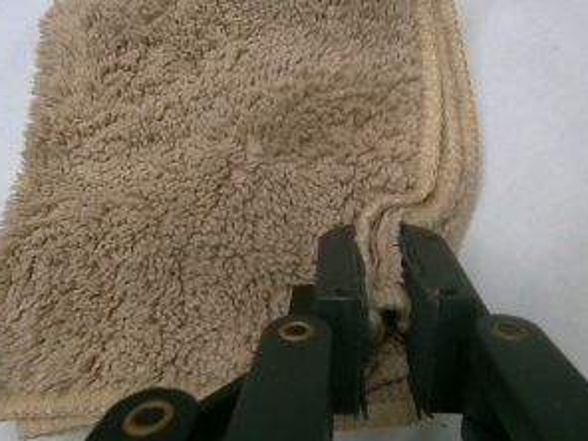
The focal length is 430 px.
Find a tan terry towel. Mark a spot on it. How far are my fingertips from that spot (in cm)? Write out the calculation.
Where the fingertips would meet: pixel (371, 267), depth ~ 11.4 cm
Tan terry towel: pixel (247, 124), depth ~ 11.1 cm
Forward = object depth - fingertip depth = 11.1 - 11.4 = -0.3 cm
Right of the fingertips ~ -3.2 cm
Down from the fingertips ~ -3.7 cm
Straight-line distance = sqrt(forward**2 + right**2 + down**2) = sqrt((-0.3)**2 + (-3.2)**2 + (-3.7)**2) = 4.9 cm
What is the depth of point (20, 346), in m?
0.093
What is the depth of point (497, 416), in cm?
6.2
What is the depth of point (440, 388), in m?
0.075
